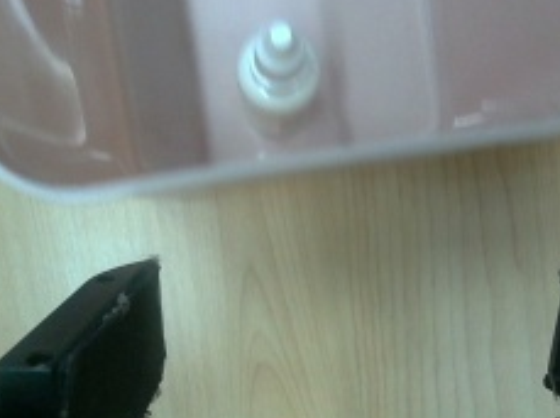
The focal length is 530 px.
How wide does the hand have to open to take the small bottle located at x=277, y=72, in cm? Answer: 3.5 centimetres
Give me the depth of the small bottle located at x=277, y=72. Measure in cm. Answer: 23.7 centimetres
